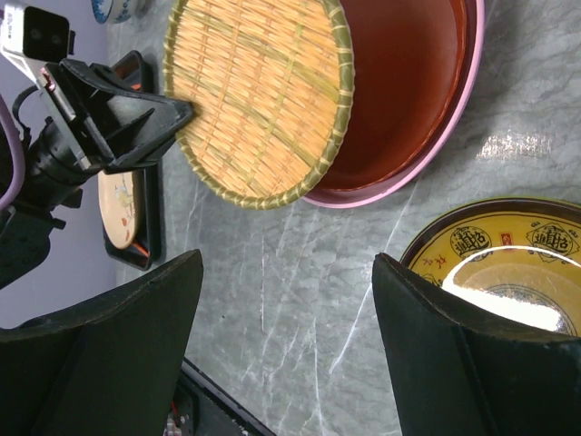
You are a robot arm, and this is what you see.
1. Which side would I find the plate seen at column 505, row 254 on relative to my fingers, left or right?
right
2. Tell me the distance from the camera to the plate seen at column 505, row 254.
197 millimetres
